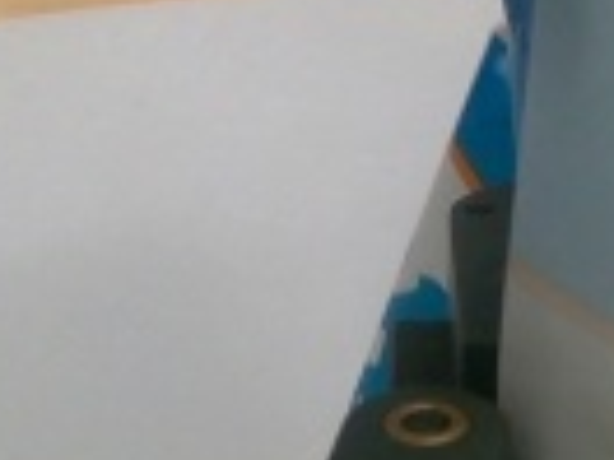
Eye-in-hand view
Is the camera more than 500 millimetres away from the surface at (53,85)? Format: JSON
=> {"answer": false}
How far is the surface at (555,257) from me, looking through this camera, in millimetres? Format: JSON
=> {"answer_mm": 81}
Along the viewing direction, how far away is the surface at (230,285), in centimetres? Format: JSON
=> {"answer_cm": 27.8}
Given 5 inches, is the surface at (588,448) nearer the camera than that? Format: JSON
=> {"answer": true}
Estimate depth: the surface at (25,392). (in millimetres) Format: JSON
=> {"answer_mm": 238}
